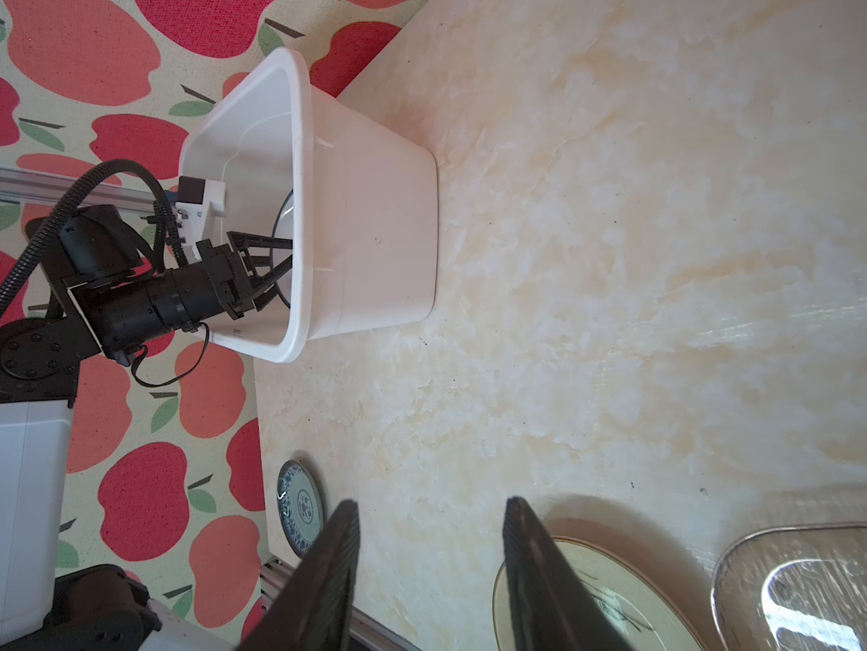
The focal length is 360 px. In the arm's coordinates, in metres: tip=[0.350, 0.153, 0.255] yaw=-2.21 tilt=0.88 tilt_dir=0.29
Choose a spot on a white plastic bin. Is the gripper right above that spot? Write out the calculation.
White plastic bin: at (278, 139)
Where the gripper would land: (652, 386)
Gap right in the picture ≈ -0.347 m
Gap up in the picture ≈ 0.240 m
Picture right, in the arm's axes = (cos(yaw), sin(yaw)) = (cos(-2.21), sin(-2.21)) = (-0.597, -0.803)
Picture up, in the arm's axes = (-sin(yaw), cos(yaw)) = (0.803, -0.597)
Move = gap right * picture right + gap up * picture up = -0.347 * (-0.597, -0.803) + 0.240 * (0.803, -0.597) = (0.400, 0.135) m
Goal = tip + move = (0.350, 0.153) + (0.400, 0.135) = (0.750, 0.288) m
Length of the move = sqrt(0.400^2 + 0.135^2) = 0.422 m
Lined up (within 0.02 m)? 0.422 >= 0.02, so no
